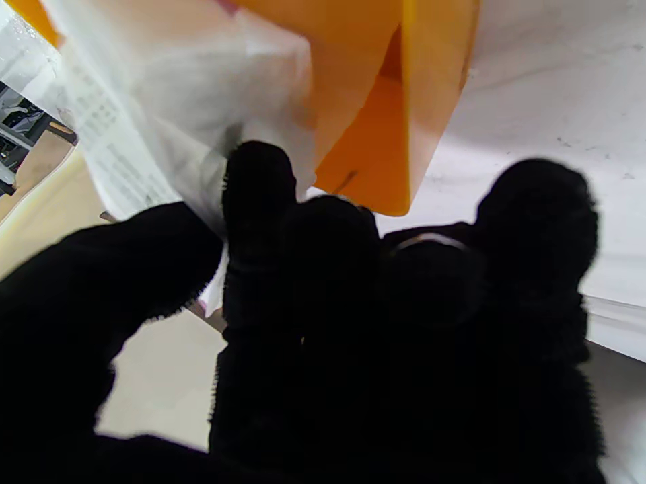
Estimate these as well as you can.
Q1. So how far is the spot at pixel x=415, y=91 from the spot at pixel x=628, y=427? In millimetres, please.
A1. 386 mm

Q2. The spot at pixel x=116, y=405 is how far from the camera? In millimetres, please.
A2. It's roughly 479 mm from the lens.

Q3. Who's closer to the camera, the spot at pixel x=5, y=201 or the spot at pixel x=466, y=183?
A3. It looks like the spot at pixel x=466, y=183 is nearer.

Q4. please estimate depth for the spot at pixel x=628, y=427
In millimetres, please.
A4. Close to 301 mm.

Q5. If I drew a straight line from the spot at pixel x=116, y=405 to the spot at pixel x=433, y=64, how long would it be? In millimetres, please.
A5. approx 550 mm

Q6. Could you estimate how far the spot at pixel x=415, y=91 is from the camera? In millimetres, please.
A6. 79 mm.

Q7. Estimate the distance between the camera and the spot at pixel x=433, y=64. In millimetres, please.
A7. 84 mm, roughly.

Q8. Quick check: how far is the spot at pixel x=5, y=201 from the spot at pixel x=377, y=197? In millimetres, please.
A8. Roughly 973 mm.

